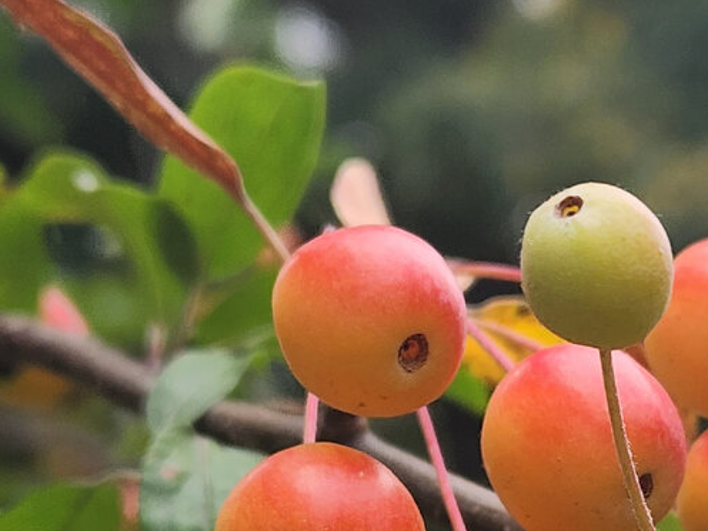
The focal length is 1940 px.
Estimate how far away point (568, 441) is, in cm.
18.9
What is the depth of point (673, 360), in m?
0.218
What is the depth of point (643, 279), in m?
0.173
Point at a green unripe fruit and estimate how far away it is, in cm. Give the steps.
Pixel: (595, 266)
Opposite edges: (565, 190), (627, 344)
Span in the image = sqrt((627 - 565)^2 + (344 - 190)^2) = 166 px
Real span ≈ 1.5 cm
Depth = focal length * real span / span in the image = 1940 * 1.5 / 166 = 17.5 cm
